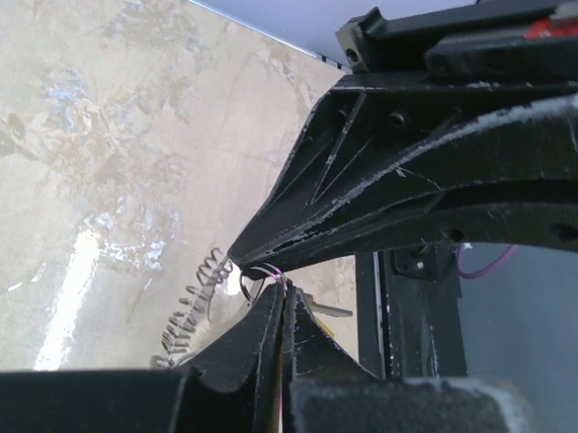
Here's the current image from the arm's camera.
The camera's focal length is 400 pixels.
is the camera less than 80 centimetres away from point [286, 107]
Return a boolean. True
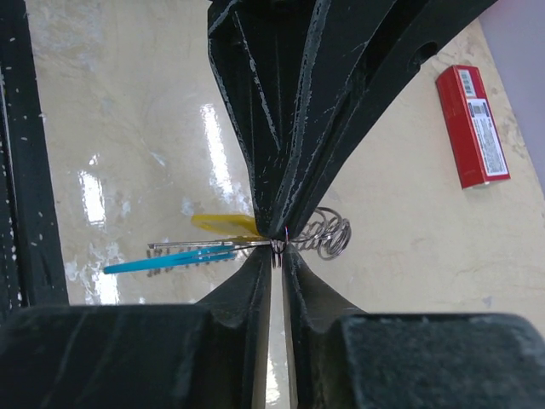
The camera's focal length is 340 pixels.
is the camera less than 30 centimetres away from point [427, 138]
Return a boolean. False
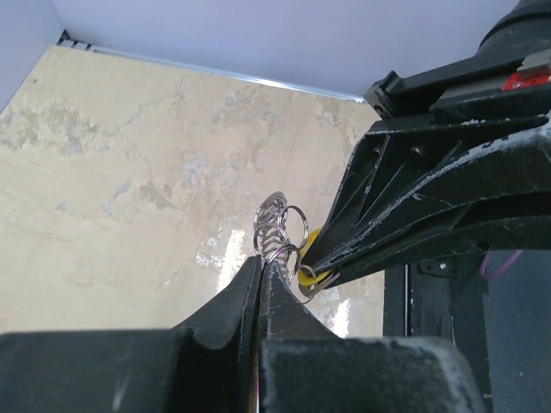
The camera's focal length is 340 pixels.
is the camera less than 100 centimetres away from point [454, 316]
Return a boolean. True
